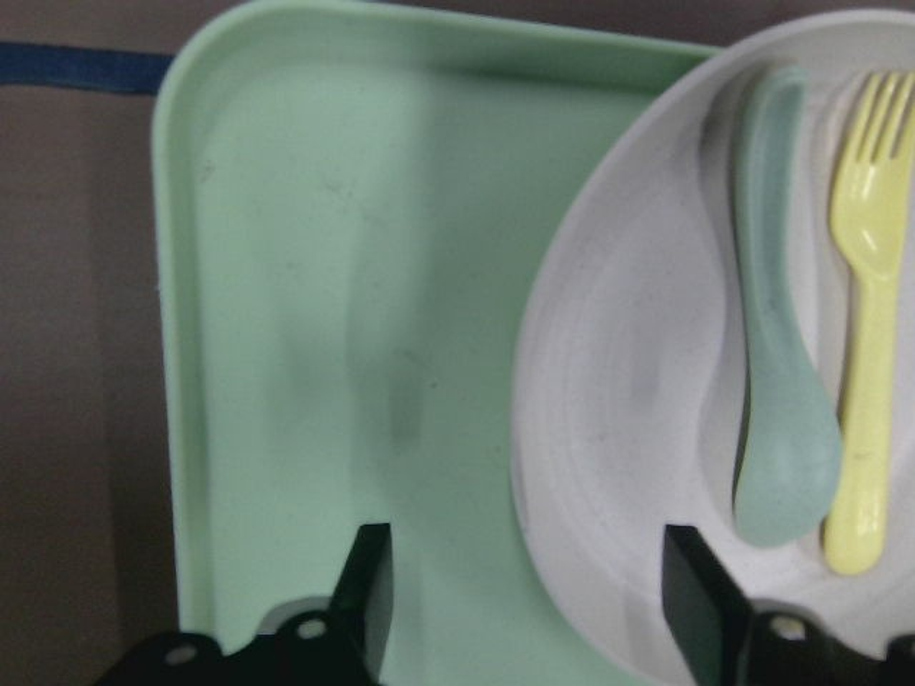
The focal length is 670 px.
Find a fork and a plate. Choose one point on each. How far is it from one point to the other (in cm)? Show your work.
Fork: pixel (868, 207), depth ≈ 19.0 cm
Plate: pixel (631, 370), depth ≈ 19.0 cm
Difference across the image ≈ 8.2 cm
Depth difference = 19.0 - 19.0 = 0.0 cm
Distance = √(difference across the image² + depth difference²) = √(8.2² + 0.0²) = 8.2 cm
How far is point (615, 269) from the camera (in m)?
0.18
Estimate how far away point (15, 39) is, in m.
0.14
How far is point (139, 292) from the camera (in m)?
0.15
